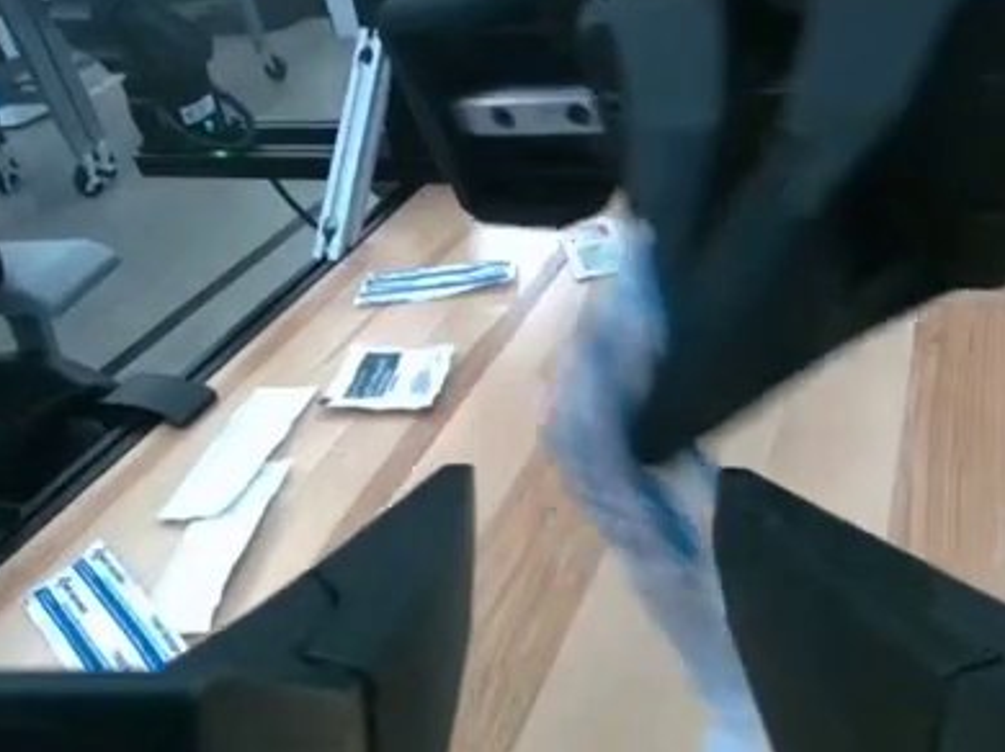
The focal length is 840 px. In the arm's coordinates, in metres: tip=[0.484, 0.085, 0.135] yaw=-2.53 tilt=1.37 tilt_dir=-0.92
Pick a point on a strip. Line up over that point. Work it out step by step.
Strip: at (612, 436)
Spot straight below the gripper: below the picture
Gap right in the picture ~ 0.003 m
Gap up in the picture ~ 0.008 m
Picture right, in the arm's axes = (cos(yaw), sin(yaw)) = (cos(-2.53), sin(-2.53)) = (-0.819, -0.574)
Picture up, in the arm's axes = (-sin(yaw), cos(yaw)) = (0.574, -0.819)
Move = gap right * picture right + gap up * picture up = 0.003 * (-0.819, -0.574) + 0.008 * (0.574, -0.819) = (0.002, -0.008) m
Target = tip + move = (0.484, 0.085) + (0.002, -0.008) = (0.486, 0.077) m
Length of the move = sqrt(0.002**2 + (-0.008)**2) = 0.008 m
Lined up before moving (within 0.02 m)? 0.008 < 0.02, so yes
